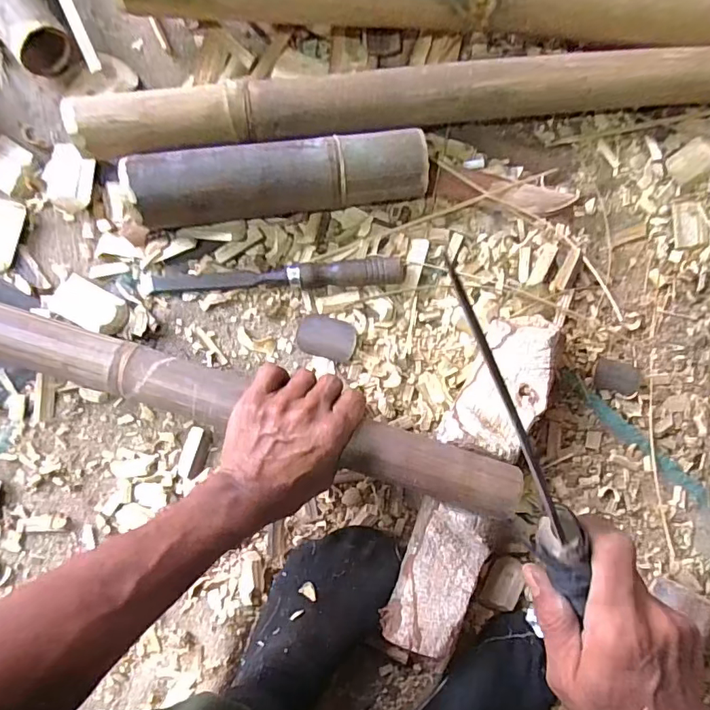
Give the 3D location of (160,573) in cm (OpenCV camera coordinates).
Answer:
(-12.7, 14.7, 32.1)

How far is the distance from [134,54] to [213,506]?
0.435 meters

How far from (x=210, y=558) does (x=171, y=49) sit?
0.476m

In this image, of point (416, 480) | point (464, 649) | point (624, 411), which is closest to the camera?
point (416, 480)

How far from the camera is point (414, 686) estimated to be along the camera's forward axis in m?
0.464

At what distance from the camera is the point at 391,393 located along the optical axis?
506 mm

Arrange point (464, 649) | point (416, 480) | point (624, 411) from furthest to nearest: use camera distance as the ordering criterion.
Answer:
point (624, 411) → point (464, 649) → point (416, 480)

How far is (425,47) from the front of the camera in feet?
1.822

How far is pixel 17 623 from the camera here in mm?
264

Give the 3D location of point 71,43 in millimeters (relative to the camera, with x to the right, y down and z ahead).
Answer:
(-246, -263, 525)

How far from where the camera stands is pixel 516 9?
51.7cm

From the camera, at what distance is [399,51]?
0.558m

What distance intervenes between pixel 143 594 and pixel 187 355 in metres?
0.249

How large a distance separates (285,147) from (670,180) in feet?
1.321

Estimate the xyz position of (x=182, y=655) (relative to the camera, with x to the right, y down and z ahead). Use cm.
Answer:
(-16.6, 29.3, 45.5)

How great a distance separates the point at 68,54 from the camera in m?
0.530

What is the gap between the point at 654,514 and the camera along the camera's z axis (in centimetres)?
50.3

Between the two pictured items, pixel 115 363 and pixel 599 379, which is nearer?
pixel 115 363

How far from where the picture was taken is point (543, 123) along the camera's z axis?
56.3 cm

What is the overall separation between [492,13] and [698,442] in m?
0.474

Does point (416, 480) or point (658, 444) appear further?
point (658, 444)

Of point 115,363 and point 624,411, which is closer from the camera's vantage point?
point 115,363

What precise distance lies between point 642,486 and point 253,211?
0.482 m
